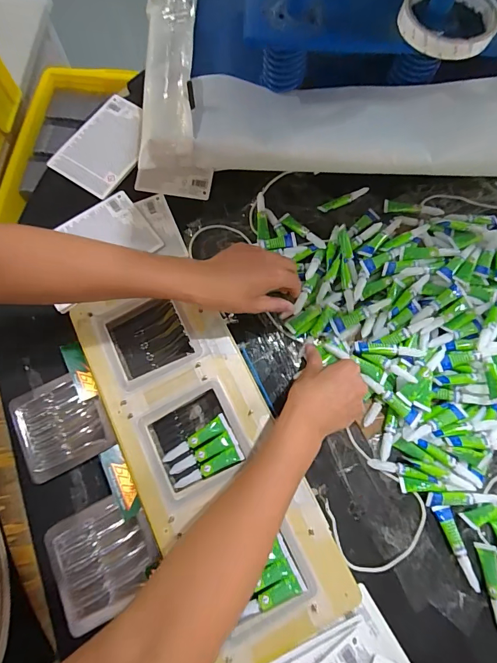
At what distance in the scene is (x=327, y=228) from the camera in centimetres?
54.5

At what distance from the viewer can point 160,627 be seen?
0.948ft

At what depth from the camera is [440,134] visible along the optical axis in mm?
388

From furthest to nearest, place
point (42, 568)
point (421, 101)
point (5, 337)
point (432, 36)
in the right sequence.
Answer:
point (5, 337) > point (42, 568) > point (421, 101) > point (432, 36)

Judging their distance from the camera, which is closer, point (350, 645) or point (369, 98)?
point (369, 98)

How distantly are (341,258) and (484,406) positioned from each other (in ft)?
0.81

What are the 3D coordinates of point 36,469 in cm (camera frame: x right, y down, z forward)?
(-24.8, 15.8, 44.8)

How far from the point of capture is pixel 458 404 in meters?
0.48

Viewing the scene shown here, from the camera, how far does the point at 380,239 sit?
51.1 cm

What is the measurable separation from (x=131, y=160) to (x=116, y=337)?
278 millimetres

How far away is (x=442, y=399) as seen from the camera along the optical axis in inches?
19.15

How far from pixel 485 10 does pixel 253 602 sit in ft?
2.05

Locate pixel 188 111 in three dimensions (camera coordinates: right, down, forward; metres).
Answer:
(-0.066, -0.243, 0.386)

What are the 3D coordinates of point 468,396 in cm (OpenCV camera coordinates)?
(26.4, 7.4, 48.0)

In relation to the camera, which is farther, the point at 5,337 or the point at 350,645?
the point at 5,337

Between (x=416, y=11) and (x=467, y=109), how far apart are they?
10.9 centimetres

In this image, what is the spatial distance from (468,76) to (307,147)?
0.17 meters

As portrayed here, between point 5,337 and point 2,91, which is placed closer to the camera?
point 5,337

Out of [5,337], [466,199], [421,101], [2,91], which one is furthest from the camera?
[2,91]

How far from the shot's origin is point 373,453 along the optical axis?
1.573 ft

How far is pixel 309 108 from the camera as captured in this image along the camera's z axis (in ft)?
1.28

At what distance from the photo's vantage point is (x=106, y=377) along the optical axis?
1.480 feet

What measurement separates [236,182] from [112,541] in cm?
48.9
